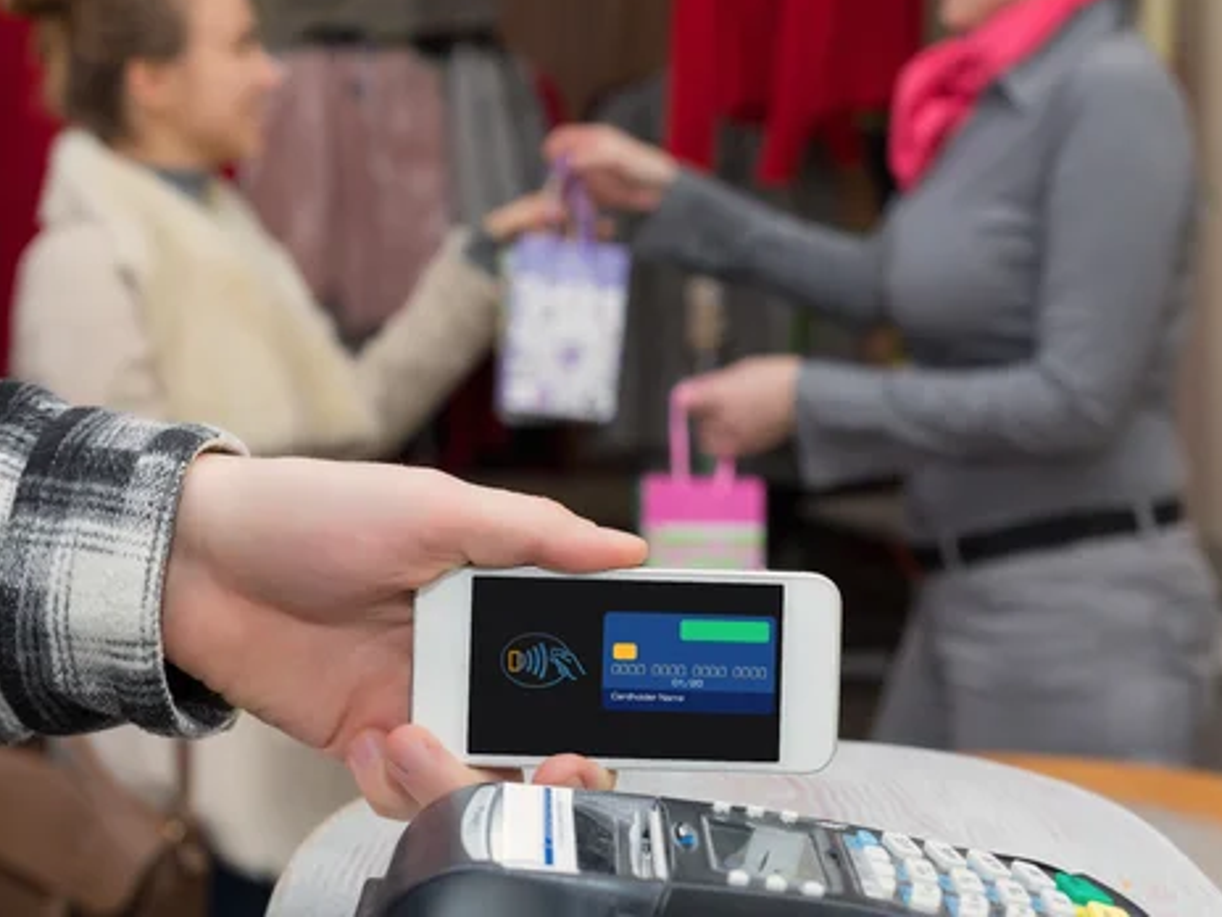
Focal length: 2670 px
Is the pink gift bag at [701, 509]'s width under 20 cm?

Yes

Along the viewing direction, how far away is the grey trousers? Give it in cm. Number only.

251

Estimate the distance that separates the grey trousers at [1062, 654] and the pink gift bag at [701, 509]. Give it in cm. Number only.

39

